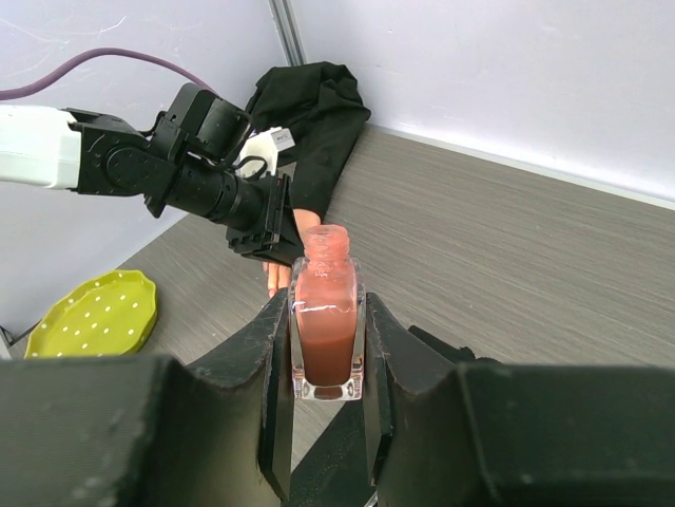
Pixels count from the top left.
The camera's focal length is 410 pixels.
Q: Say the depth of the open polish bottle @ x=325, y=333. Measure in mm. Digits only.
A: 105
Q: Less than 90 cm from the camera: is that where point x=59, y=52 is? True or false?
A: True
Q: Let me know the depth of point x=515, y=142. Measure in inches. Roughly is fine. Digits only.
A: 26
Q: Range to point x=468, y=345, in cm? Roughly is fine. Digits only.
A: 46
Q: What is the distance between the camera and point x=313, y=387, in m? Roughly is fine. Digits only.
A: 0.11
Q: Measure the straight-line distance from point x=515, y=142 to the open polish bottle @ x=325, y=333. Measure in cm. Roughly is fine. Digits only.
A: 66
